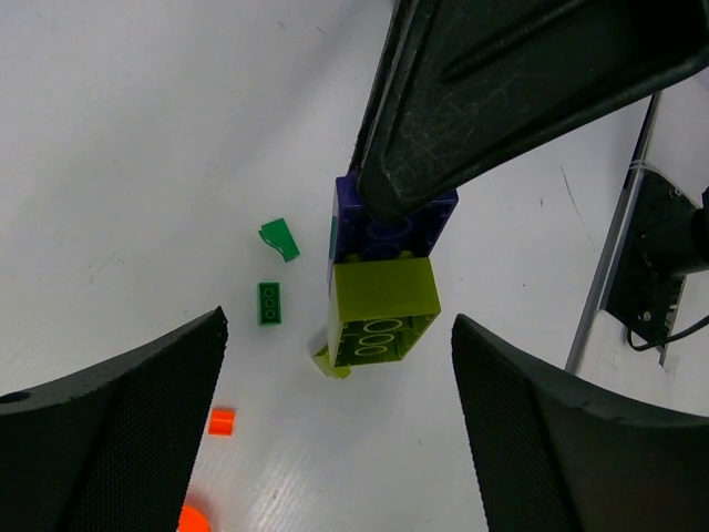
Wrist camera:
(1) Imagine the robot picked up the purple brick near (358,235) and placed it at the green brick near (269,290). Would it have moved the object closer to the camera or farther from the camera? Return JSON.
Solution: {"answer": "farther"}
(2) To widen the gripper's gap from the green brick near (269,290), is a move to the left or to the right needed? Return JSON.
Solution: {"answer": "right"}
